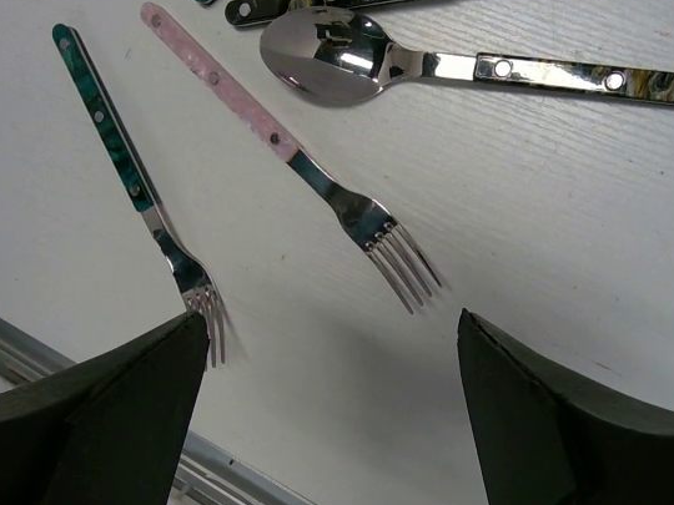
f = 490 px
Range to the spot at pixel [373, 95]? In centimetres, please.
23.9 centimetres
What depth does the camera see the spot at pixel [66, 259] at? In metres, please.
0.321 metres
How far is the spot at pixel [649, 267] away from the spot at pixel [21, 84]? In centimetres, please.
36.6 centimetres
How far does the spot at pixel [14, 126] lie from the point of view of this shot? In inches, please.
12.4 inches
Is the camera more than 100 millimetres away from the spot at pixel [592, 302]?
yep
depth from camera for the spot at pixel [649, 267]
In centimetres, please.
21.7 centimetres
